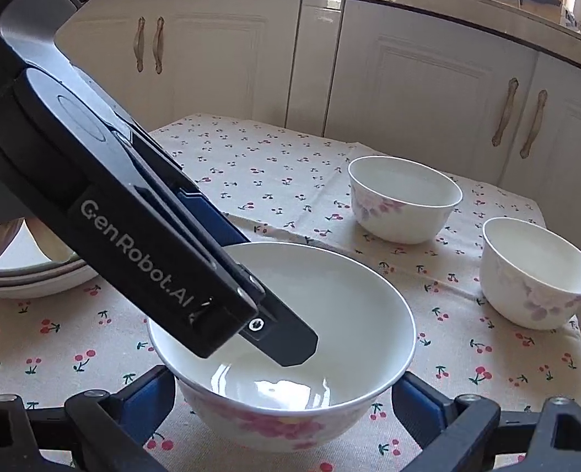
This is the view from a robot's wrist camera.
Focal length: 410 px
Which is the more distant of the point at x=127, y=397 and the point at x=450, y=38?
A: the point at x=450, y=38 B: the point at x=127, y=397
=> A
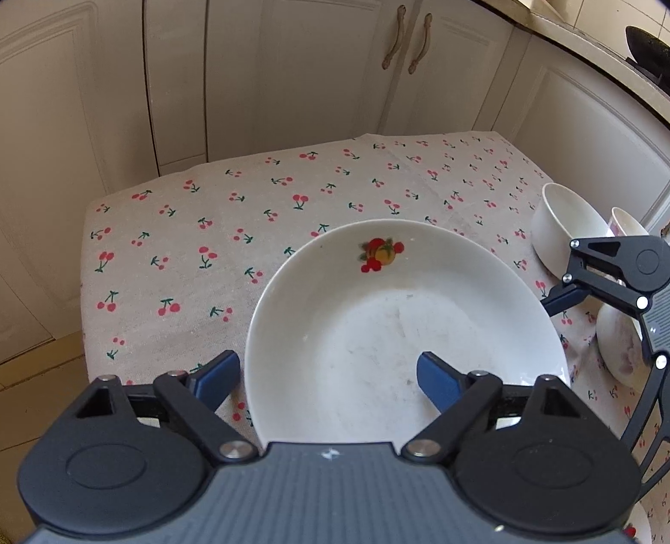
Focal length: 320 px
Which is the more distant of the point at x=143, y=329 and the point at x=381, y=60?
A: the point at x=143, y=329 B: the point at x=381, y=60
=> B
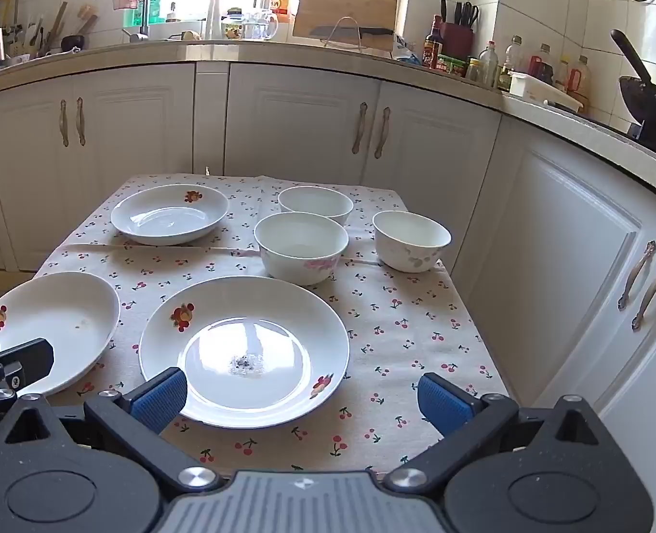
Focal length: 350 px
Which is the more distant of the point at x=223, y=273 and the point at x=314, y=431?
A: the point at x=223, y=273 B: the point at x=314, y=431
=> A
